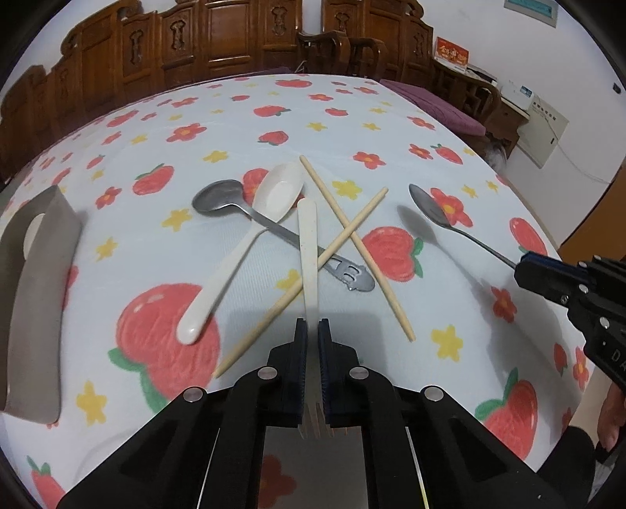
From where the camera sits, does the white plastic spoon at [243, 251] lie nearer than the surface at [341, 218]? True or false? true
Which is farther away in this picture, the surface at [403, 335] or the cream plastic fork at [308, 247]? the cream plastic fork at [308, 247]
Give me the depth of the surface at [168, 85]. Roughly is fine. 0.73 m
Compute the norm of the vector from the cream plastic fork at [308, 247] to the surface at [328, 195]. Roughly is fine. 0.06 m
Which has the lower depth value, the surface at [168, 297] or the surface at [328, 195]? the surface at [168, 297]
Give me the depth of the surface at [139, 199]. Roughly is fine. 0.18 m
